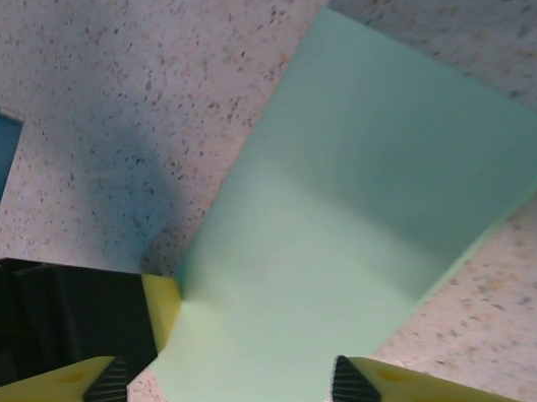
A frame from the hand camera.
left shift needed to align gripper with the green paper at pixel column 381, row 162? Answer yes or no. no
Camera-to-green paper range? The camera is 14.4 cm from the green paper.
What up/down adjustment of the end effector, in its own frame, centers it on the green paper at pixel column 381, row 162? You'd move 3.0 cm up.
